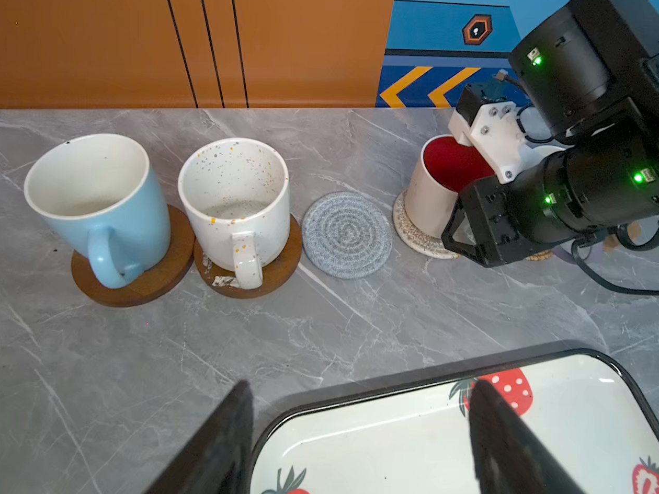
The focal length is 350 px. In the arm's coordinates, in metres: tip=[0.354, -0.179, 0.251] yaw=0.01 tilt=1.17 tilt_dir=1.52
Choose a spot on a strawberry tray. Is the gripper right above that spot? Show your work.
Strawberry tray: at (416, 431)
Going straight down, the gripper lands at: (313, 480)
Error right in the picture ≈ 0.083 m
Error up in the picture ≈ 0.031 m
Picture right, in the arm's axes = (cos(yaw), sin(yaw)) = (cos(0.01), sin(0.01)) = (1.000, 0.010)
Picture up, in the arm's axes = (-sin(yaw), cos(yaw)) = (-0.010, 1.000)
Move = error right × picture right + error up × picture up = 0.083 × (1.000, 0.010) + 0.031 × (-0.010, 1.000) = (0.083, 0.032) m
Goal = tip + move = (0.354, -0.179) + (0.083, 0.032) = (0.437, -0.147) m
Distance to move = √(0.083² + 0.032²) = 0.089 m
Lined up (within 0.02 m)? 0.089 ≥ 0.02, so no
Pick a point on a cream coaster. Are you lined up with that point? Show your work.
Cream coaster: at (416, 236)
Going straight down, the gripper lands at: (313, 480)
Error right in the picture ≈ 0.100 m
Error up in the picture ≈ 0.214 m
Picture right, in the arm's axes = (cos(yaw), sin(yaw)) = (cos(0.01), sin(0.01)) = (1.000, 0.010)
Picture up, in the arm's axes = (-sin(yaw), cos(yaw)) = (-0.010, 1.000)
Move = error right × picture right + error up × picture up = 0.100 × (1.000, 0.010) + 0.214 × (-0.010, 1.000) = (0.098, 0.215) m
Goal = tip + move = (0.354, -0.179) + (0.098, 0.215) = (0.452, 0.036) m
Distance to move = √(0.098² + 0.215²) = 0.236 m
Lined up (within 0.02 m)? 0.236 ≥ 0.02, so no
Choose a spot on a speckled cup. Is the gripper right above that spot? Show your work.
Speckled cup: at (235, 197)
Going straight down, the gripper lands at: (313, 480)
Error right in the picture ≈ -0.104 m
Error up in the picture ≈ 0.222 m
Picture right, in the arm's axes = (cos(yaw), sin(yaw)) = (cos(0.01), sin(0.01)) = (1.000, 0.010)
Picture up, in the arm's axes = (-sin(yaw), cos(yaw)) = (-0.010, 1.000)
Move = error right × picture right + error up × picture up = -0.104 × (1.000, 0.010) + 0.222 × (-0.010, 1.000) = (-0.106, 0.221) m
Goal = tip + move = (0.354, -0.179) + (-0.106, 0.221) = (0.248, 0.042) m
Distance to move = √((-0.106)² + 0.221²) = 0.245 m
Lined up (within 0.02 m)? 0.245 ≥ 0.02, so no
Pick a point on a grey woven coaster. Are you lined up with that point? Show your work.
Grey woven coaster: at (345, 236)
Going straight down, the gripper lands at: (313, 480)
Error right in the picture ≈ 0.017 m
Error up in the picture ≈ 0.208 m
Picture right, in the arm's axes = (cos(yaw), sin(yaw)) = (cos(0.01), sin(0.01)) = (1.000, 0.010)
Picture up, in the arm's axes = (-sin(yaw), cos(yaw)) = (-0.010, 1.000)
Move = error right × picture right + error up × picture up = 0.017 × (1.000, 0.010) + 0.208 × (-0.010, 1.000) = (0.015, 0.208) m
Goal = tip + move = (0.354, -0.179) + (0.015, 0.208) = (0.369, 0.029) m
Distance to move = √(0.015² + 0.208²) = 0.209 m
Lined up (within 0.02 m)? 0.209 ≥ 0.02, so no
